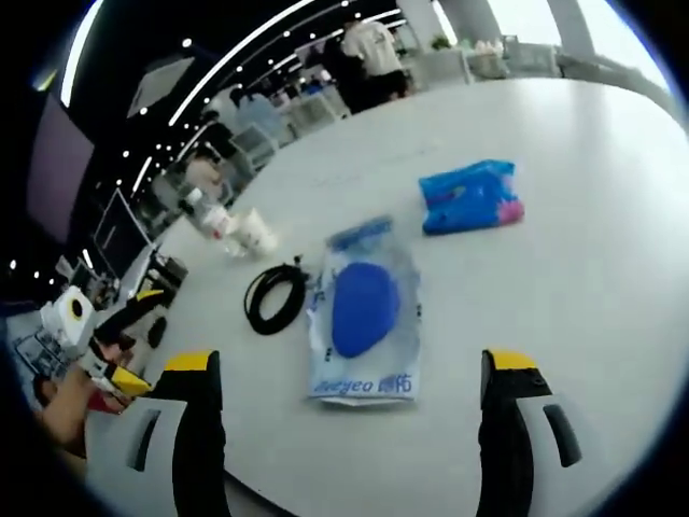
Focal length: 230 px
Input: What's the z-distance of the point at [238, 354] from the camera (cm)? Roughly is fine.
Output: 27 cm
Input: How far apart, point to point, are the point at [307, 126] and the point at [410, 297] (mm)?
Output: 2408 mm
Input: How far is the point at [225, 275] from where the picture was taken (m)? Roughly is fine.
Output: 0.44 m
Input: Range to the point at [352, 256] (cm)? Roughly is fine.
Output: 28 cm
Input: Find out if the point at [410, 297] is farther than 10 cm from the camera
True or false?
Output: True
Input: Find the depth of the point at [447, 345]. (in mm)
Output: 171 mm
